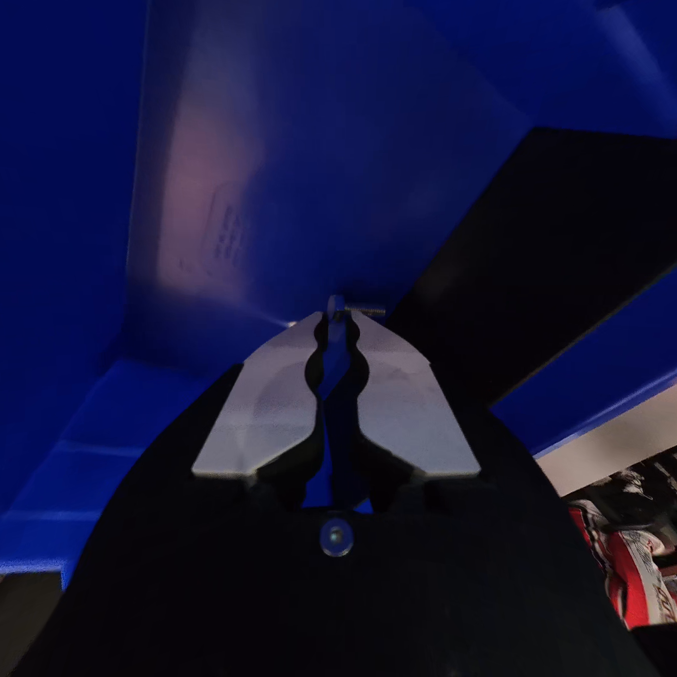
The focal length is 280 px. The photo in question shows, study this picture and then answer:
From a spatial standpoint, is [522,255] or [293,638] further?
[522,255]

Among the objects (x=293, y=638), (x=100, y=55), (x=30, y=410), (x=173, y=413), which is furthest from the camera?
(x=173, y=413)

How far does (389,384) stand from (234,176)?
0.097 meters

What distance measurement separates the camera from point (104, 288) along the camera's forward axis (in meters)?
0.116

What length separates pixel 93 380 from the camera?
0.138 metres

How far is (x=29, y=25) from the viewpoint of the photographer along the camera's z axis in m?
0.052

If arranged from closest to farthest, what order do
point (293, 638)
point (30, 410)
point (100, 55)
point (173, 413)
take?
point (293, 638) → point (100, 55) → point (30, 410) → point (173, 413)

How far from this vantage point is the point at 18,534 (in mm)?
101

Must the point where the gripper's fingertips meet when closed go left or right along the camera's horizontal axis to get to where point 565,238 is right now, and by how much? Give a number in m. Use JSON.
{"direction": "right", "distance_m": 0.070}

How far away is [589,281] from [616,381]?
141mm

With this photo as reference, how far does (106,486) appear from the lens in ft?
0.396

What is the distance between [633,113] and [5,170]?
14.7 cm

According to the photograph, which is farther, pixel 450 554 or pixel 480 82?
pixel 480 82

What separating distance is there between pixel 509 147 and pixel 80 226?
15.5 cm

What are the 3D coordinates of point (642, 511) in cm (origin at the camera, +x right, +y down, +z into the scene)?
(121.7, 69.2, 113.7)

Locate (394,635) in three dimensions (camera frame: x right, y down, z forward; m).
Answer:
(0.008, 0.041, 0.039)

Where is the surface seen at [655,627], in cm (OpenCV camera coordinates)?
(24.1, 22.0, 21.6)

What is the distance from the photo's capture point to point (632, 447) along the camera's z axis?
0.363m

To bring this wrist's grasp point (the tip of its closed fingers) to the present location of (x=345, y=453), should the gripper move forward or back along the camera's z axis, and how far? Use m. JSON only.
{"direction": "forward", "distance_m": 0.019}

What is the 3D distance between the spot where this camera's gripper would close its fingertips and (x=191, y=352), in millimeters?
88

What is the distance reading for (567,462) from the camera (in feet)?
1.210

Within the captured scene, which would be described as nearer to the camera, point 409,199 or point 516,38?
point 516,38

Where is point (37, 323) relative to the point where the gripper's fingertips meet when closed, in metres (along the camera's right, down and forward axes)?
(-0.090, 0.006, -0.058)

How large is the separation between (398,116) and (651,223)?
82 mm

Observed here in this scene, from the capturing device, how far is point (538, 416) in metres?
0.204

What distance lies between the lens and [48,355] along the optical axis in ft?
0.316

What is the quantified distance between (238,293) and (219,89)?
7.8cm
